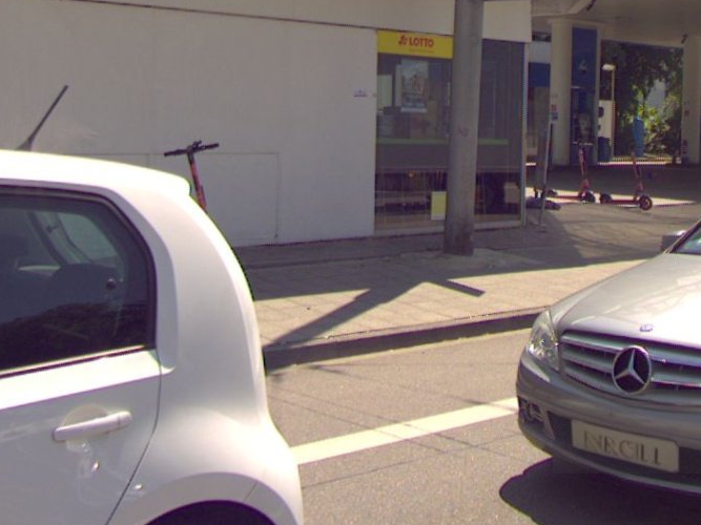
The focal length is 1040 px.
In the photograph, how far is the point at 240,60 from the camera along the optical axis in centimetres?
1093

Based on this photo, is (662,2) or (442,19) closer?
(442,19)

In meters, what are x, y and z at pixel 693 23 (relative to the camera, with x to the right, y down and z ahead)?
(11.55, -7.73, 34.55)

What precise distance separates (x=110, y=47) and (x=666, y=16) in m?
26.4

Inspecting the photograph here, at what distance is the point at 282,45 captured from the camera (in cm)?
1126

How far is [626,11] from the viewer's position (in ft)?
101

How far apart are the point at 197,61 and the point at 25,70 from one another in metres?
1.84

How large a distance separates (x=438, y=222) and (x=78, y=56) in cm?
533

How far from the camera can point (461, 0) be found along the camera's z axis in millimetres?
11284

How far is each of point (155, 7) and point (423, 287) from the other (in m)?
3.76

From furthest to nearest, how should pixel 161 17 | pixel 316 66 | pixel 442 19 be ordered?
pixel 442 19
pixel 316 66
pixel 161 17

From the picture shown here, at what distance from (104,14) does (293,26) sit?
2.29 meters

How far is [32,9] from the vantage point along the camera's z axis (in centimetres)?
941

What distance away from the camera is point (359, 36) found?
469 inches

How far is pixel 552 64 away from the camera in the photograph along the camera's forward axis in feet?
108

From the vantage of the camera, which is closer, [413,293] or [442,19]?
[413,293]

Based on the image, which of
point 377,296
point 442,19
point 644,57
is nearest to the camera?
point 377,296

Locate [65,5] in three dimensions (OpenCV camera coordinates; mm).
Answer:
(-2686, -2324, 9617)

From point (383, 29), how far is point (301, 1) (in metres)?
1.25

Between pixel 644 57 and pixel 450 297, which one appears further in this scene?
pixel 644 57

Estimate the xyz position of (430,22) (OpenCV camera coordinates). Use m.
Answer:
(0.98, -2.83, 12.54)

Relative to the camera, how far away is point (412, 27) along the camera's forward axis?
12.4 meters

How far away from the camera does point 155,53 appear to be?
10278 millimetres
